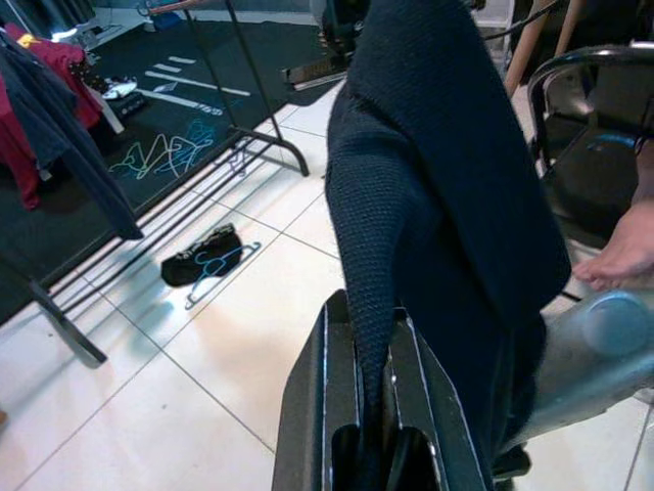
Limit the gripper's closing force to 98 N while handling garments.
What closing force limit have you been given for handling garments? The closing force limit is 98 N.
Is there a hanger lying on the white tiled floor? Yes, a blue hanger is lying on the white tiles.
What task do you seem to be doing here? I seem to be handling clothes near a garment rack, perhaps to hang or sort them.
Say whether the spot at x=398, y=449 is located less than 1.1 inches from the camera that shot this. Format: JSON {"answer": false}
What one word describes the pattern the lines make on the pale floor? Grid
